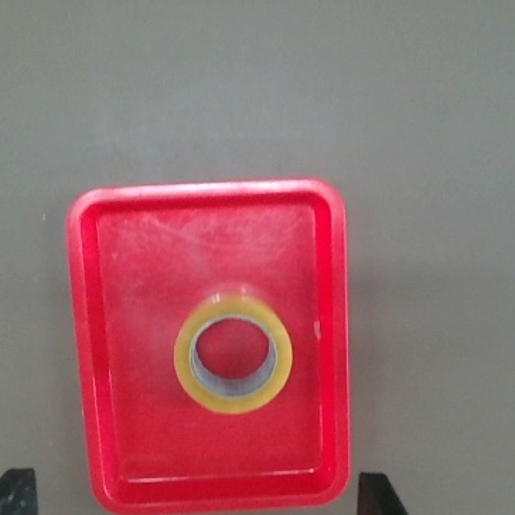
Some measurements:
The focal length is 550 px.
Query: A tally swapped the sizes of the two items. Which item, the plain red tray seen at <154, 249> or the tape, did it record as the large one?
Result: The tape
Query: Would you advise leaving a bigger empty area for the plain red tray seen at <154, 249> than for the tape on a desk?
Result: Yes
